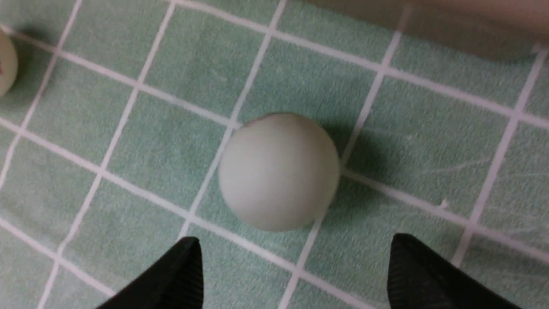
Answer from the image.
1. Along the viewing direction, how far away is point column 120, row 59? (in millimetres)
It's about 179 mm away.
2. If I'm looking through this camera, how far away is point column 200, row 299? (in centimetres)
The camera is 11.5 cm from point column 200, row 299.
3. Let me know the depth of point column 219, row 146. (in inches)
Maybe 6.3 in.
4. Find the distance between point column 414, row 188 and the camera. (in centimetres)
13.8 cm.
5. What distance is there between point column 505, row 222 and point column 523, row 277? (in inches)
It's about 0.7 in.
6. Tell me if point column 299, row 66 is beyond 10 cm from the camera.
yep
